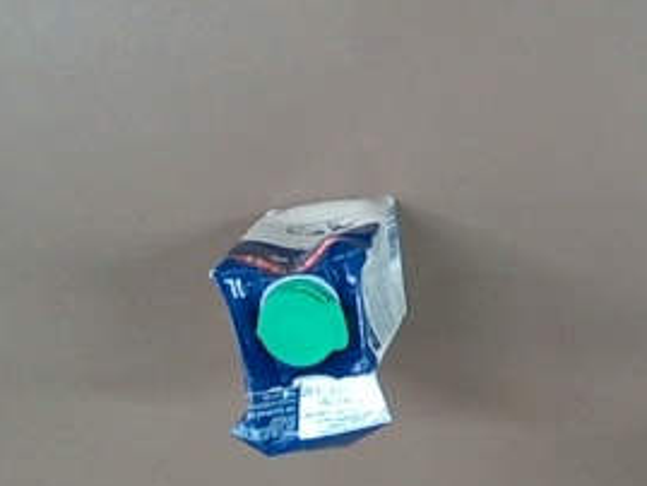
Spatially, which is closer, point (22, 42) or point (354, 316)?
point (354, 316)

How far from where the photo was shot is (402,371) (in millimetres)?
556

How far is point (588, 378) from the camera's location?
0.544 meters

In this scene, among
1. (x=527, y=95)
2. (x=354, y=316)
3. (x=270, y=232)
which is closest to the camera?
(x=354, y=316)

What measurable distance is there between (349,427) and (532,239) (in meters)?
0.220

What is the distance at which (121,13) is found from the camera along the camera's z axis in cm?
54.3

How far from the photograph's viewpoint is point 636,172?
1.714 feet

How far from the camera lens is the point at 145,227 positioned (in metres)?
0.561

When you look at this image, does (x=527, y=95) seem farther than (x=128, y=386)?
No

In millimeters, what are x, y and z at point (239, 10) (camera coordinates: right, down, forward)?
(-47, -132, 535)

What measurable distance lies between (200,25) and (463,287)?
21.3 cm

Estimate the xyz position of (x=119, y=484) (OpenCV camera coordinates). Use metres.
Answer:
(-0.124, 0.148, 0.588)

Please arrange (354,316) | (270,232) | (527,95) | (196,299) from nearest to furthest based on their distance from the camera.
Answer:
(354,316), (270,232), (527,95), (196,299)

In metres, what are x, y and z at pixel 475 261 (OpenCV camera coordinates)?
(0.089, 0.011, 0.541)

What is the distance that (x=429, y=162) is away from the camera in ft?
1.757

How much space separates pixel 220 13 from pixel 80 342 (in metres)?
0.212

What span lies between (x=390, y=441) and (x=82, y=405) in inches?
7.38

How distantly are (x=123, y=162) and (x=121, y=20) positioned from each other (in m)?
0.081

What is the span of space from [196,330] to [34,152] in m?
0.139

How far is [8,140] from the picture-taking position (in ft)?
1.843

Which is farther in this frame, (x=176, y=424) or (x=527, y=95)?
(x=176, y=424)

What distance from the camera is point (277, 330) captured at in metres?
0.353

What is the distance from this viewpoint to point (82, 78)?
0.551m
